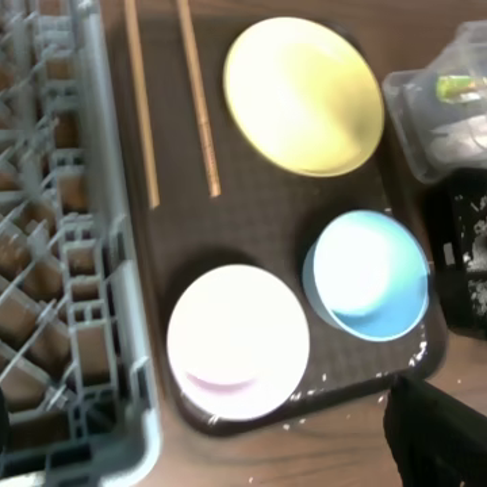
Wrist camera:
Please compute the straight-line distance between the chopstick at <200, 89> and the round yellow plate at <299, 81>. 12.0 cm
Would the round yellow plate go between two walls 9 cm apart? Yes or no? no
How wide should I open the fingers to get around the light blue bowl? 11.9 cm
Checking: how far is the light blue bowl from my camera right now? 41.9 cm
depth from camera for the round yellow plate 48.1 cm
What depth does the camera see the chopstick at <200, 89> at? 43.9 cm
